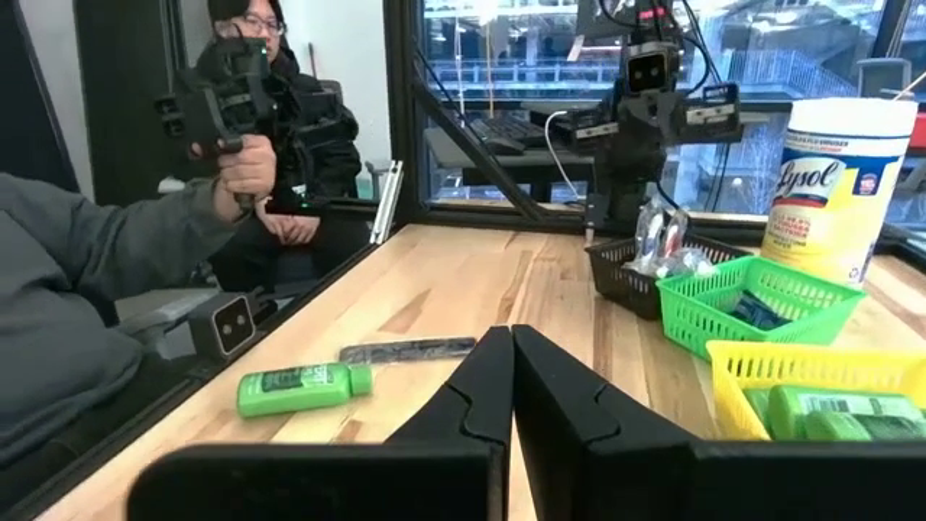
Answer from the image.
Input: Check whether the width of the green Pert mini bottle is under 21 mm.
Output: nope
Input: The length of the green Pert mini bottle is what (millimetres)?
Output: approx. 100 mm
